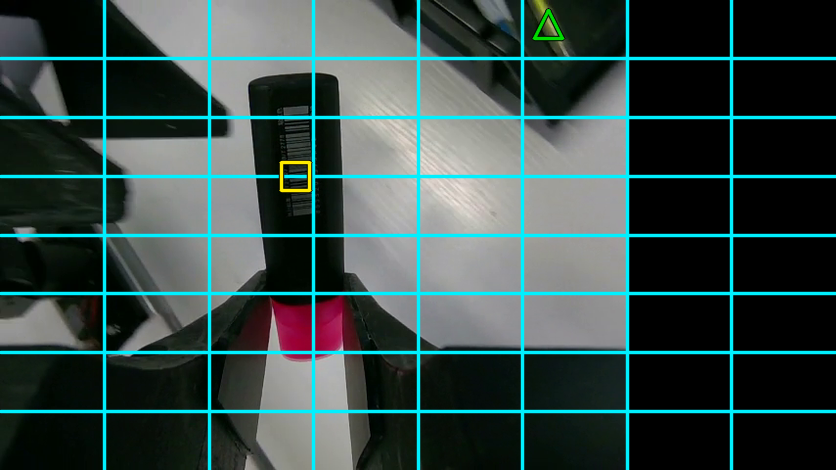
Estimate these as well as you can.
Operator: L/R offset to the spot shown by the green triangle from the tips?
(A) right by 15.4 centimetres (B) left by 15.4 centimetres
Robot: (A)
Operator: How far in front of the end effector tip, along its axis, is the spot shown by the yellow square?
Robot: 0.6 centimetres.
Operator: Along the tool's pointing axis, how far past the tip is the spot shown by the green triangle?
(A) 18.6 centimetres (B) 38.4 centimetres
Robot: (A)
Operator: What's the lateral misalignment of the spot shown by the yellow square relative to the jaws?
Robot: Left by 0.2 centimetres.
